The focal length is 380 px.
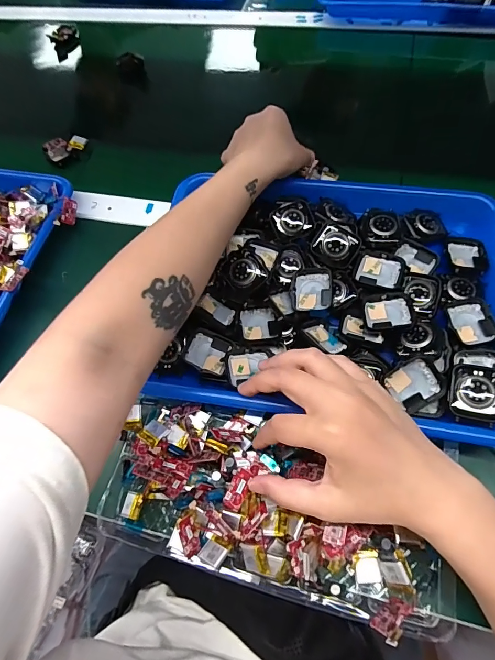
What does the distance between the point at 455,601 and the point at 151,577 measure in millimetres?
304

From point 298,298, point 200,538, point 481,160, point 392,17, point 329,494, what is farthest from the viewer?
point 481,160

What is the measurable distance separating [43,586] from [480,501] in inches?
9.50

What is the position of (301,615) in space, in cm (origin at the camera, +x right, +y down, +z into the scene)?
(4.8, 25.2, 34.3)

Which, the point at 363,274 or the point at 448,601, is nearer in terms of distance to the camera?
the point at 448,601

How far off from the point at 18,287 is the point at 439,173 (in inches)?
85.75

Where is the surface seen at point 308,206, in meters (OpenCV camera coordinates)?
(0.060, -0.122, 0.373)

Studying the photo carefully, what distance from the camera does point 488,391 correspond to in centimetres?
28.6

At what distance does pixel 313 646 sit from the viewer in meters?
0.338

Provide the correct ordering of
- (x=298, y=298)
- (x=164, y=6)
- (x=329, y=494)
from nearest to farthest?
(x=329, y=494), (x=298, y=298), (x=164, y=6)

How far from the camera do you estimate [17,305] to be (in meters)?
0.403

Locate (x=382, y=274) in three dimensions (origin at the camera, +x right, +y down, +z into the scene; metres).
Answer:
(0.125, -0.052, 0.353)

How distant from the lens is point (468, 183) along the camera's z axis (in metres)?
1.931

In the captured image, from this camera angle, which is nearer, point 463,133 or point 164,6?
point 164,6

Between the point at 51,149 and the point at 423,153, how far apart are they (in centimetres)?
202.3

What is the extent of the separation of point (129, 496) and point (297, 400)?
165 millimetres

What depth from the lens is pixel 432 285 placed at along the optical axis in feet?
1.114

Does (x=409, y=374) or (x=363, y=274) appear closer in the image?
(x=409, y=374)

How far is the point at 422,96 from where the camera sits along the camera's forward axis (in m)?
1.856

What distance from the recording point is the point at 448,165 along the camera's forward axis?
1966mm

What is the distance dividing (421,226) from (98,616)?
53.1 cm

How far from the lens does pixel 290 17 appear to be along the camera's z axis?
2.029ft

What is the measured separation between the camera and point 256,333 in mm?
336
